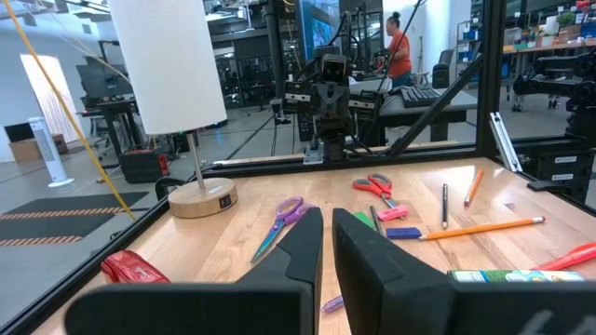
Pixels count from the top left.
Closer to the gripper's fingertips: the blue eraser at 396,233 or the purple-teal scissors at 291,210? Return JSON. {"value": "blue eraser"}
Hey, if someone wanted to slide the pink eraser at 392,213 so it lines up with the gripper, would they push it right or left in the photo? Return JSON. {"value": "left"}
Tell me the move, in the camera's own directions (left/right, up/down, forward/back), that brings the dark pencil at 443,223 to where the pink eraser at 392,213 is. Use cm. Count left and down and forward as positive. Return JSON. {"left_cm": 6.6, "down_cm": -1.0, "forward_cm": 3.9}
